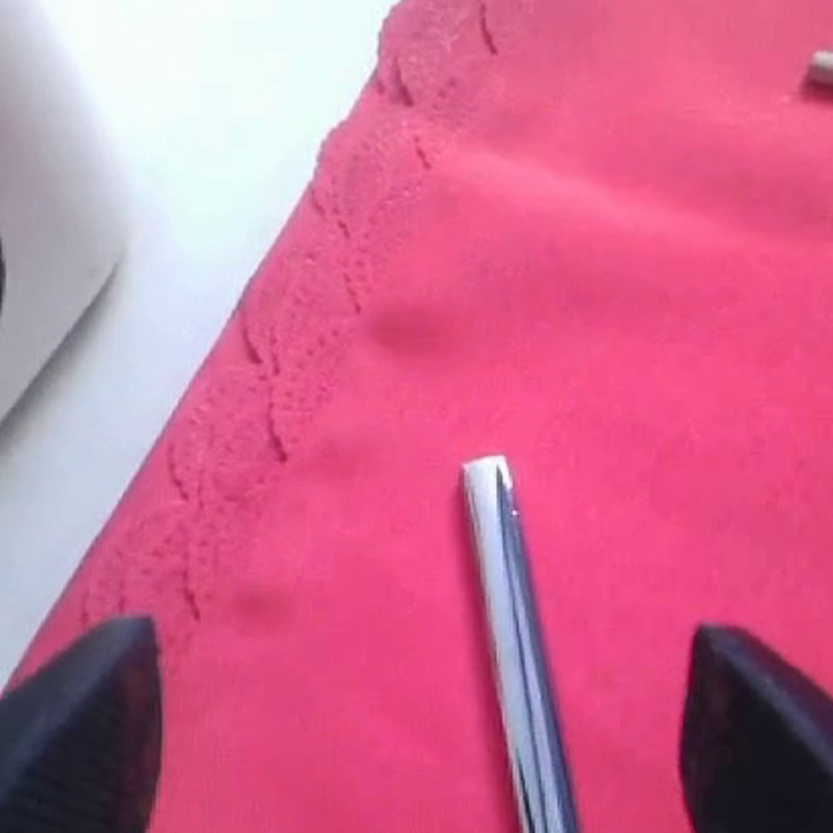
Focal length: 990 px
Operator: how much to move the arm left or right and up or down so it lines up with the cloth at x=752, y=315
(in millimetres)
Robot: Adjust 66 millimeters right and 21 millimeters up.
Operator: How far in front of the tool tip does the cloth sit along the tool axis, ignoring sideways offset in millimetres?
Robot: 100 millimeters ahead.
